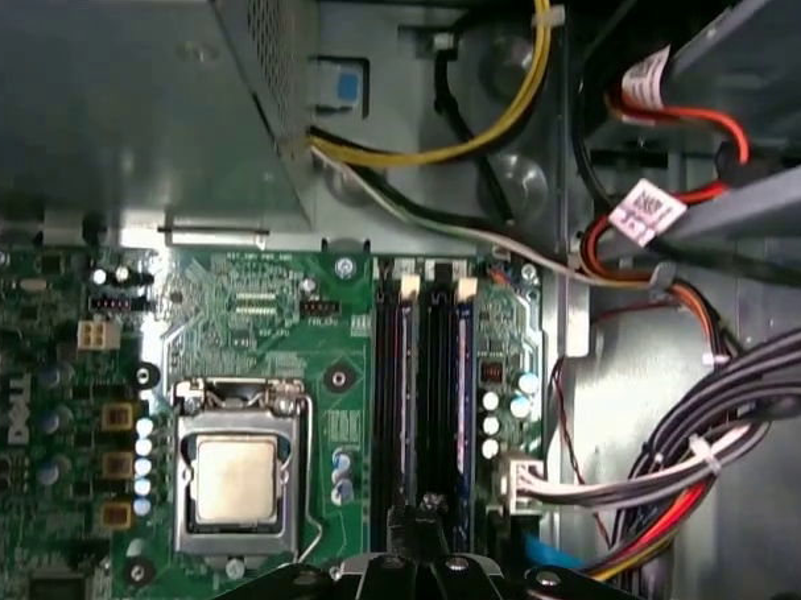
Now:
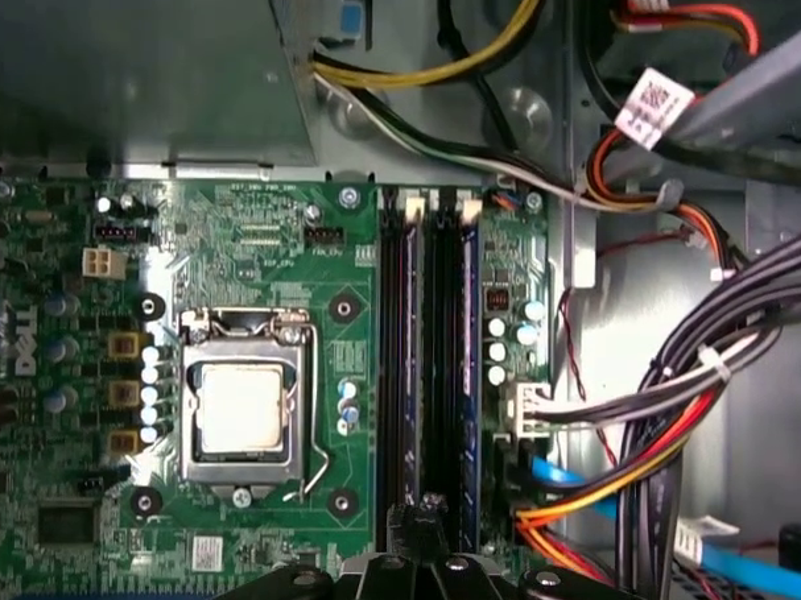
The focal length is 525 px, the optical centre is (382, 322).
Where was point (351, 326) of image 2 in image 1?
[346, 396]
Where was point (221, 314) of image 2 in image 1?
[215, 385]
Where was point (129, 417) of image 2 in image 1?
[123, 487]
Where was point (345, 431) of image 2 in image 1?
[339, 501]
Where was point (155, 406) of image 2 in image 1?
[148, 477]
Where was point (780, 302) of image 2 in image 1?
[770, 397]
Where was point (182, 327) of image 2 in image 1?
[177, 398]
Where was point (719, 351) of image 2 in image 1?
[710, 442]
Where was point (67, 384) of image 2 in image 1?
[61, 453]
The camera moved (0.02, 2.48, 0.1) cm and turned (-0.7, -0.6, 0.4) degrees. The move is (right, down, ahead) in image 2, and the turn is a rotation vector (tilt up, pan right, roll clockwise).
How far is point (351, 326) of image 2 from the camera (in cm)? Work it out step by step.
Same point in image 1: (346, 396)
Lens distortion: small
Corrected for the turn = (346, 396) rotated by (0.7, 0.6, -0.4) degrees = (352, 390)
Disparity in y = 390 - 326 = 64 px
Pixels from centre = 390 - 322 = 68 px
Depth = (focal length · move down - pixels from centre · move ahead) / disparity = (525 · 2.48 - 68 · 0.1) / 64 = (1302 - 6.8) / 64 = 1295.2 / 64 = 20.2 cm
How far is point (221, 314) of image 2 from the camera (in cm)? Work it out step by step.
Same point in image 1: (215, 385)
Lens distortion: small
Corrected for the turn = (215, 385) rotated by (0.7, 0.6, -0.4) degrees = (222, 379)
Disparity in y = 379 - 314 = 65 px
Pixels from centre = 379 - 322 = 57 px
Depth = (focal length · move down - pixels from centre · move ahead) / disparity = (525 · 2.48 - 57 · 0.1) / 65 = (1302 - 5.7) / 65 = 1296.3 / 65 = 19.9 cm
